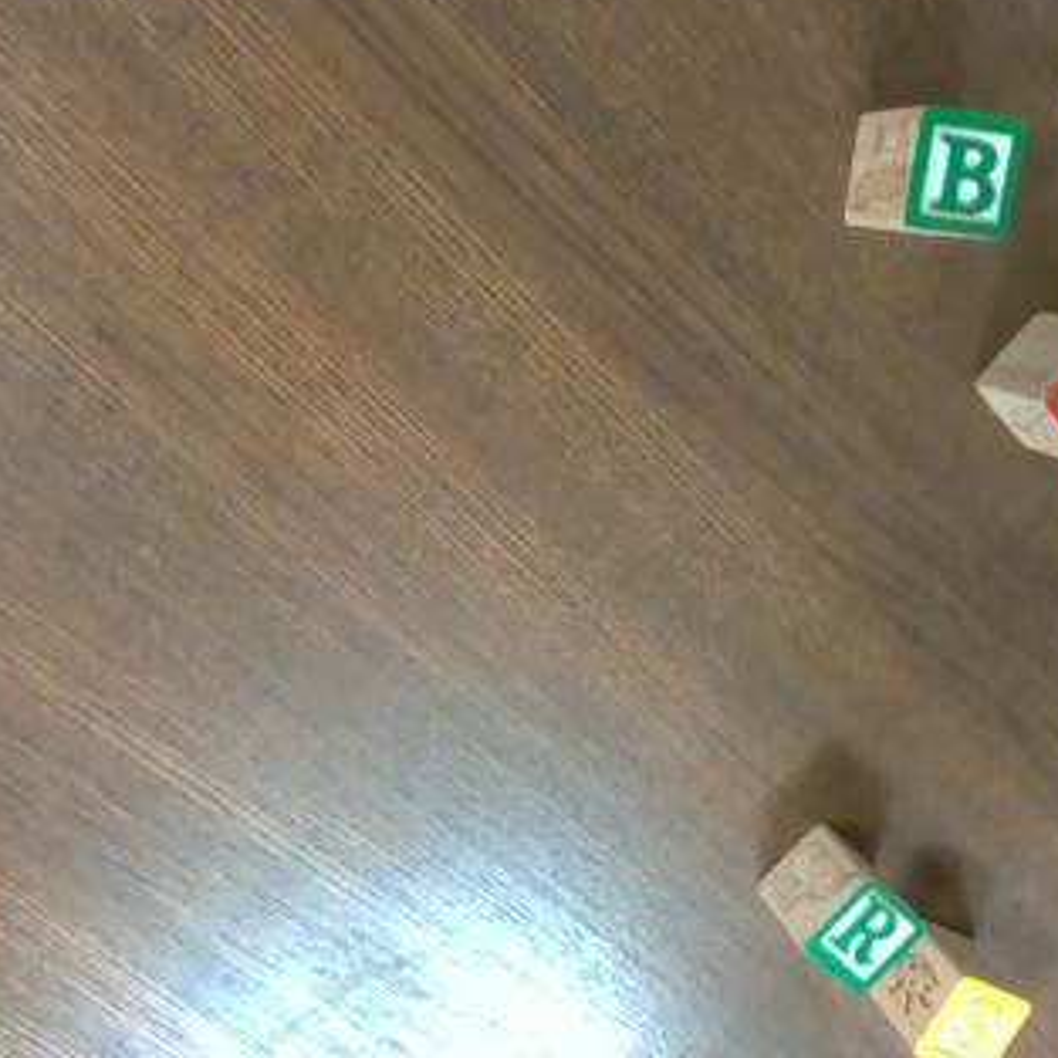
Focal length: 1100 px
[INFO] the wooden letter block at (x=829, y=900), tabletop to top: 3 centimeters
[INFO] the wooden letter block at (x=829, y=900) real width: 3 centimeters
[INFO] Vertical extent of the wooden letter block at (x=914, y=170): 3 centimeters
